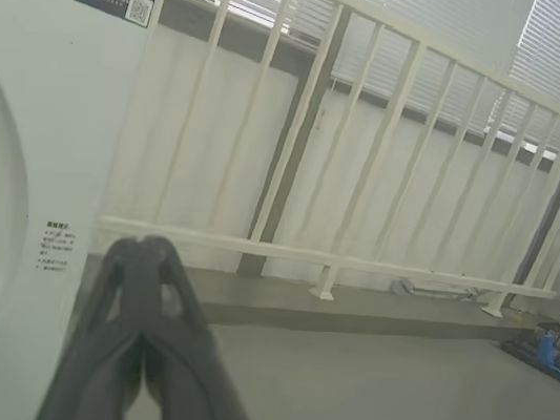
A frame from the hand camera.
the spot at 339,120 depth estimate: 161 cm
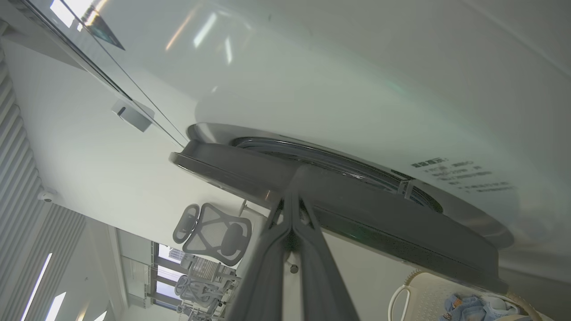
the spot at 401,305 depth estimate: 52 cm
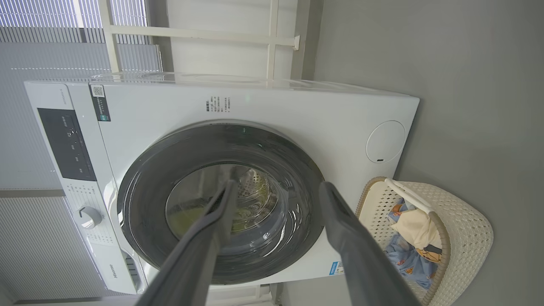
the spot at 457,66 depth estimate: 40 cm
